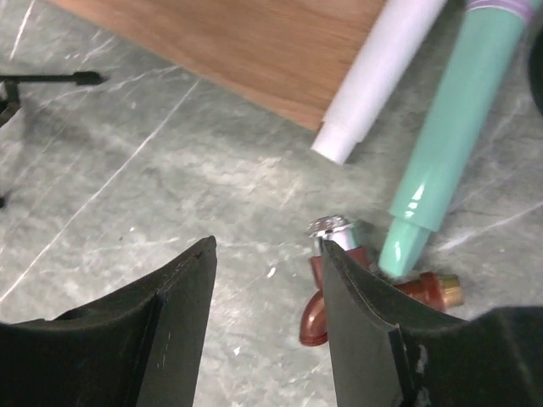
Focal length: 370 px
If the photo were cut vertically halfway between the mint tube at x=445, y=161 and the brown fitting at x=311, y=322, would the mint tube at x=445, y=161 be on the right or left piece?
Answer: right
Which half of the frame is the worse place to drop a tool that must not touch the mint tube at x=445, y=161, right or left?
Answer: right
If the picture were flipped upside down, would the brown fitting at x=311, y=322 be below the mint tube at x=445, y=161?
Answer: no
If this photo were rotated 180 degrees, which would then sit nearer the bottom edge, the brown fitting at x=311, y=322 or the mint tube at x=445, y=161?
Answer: the mint tube
